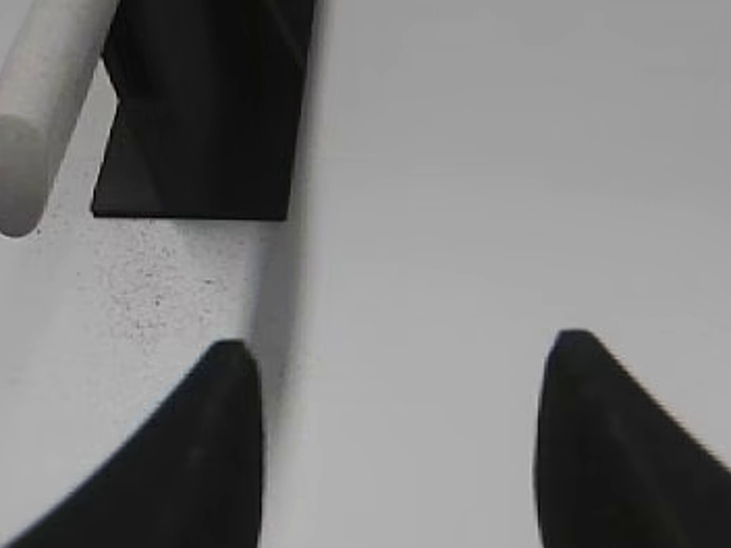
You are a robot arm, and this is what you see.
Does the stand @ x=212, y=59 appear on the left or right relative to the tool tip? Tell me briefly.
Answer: Left, as far as I can tell.
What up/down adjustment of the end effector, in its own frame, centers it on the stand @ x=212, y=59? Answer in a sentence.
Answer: Move the gripper 38 mm down.
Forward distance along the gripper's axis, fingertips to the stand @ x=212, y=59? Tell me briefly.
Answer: Still 285 mm.
